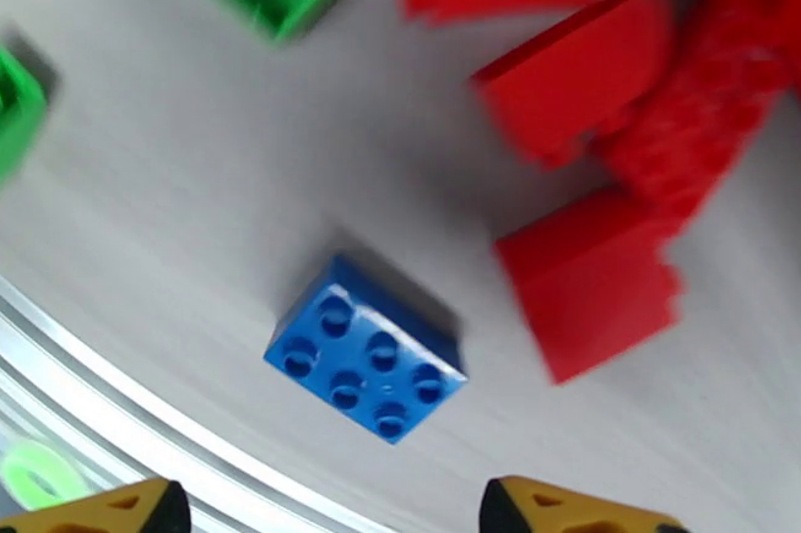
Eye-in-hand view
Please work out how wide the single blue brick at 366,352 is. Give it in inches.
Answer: 1.8 inches wide.
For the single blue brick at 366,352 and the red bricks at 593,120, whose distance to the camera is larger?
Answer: Probably the single blue brick.
